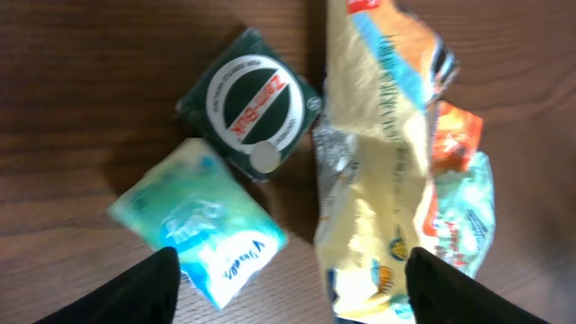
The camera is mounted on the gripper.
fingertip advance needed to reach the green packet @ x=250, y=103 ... 8.0 cm
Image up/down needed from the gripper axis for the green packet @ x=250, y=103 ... Up
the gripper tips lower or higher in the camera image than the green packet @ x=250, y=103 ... Lower
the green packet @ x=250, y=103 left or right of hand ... Left
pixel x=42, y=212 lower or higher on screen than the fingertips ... Higher
